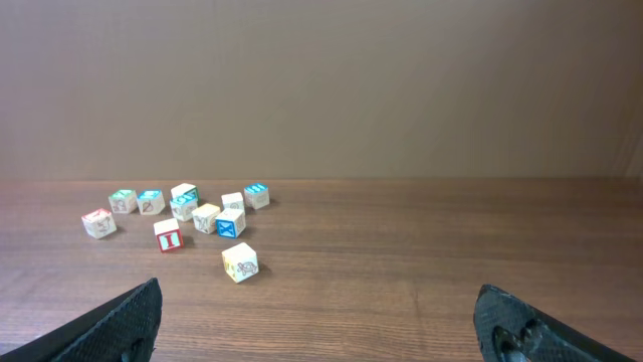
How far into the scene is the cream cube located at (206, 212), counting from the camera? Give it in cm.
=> approximately 47.2 centimetres
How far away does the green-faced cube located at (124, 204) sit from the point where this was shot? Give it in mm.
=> approximately 533 millimetres
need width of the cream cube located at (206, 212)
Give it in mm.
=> approximately 36 millimetres
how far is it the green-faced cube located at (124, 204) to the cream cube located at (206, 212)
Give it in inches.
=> approximately 6.7 inches
